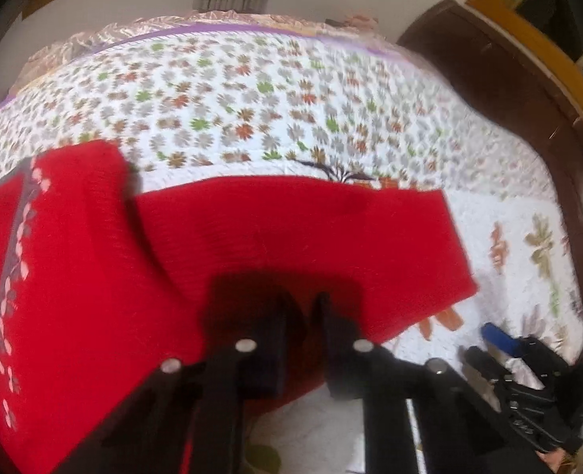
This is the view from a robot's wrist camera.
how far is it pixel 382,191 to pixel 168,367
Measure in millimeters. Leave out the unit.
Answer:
190
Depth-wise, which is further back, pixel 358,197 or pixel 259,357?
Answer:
pixel 358,197
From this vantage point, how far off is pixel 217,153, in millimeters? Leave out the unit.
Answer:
154
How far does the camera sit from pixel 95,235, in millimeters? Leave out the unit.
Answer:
103
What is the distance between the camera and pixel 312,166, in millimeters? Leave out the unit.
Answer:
165
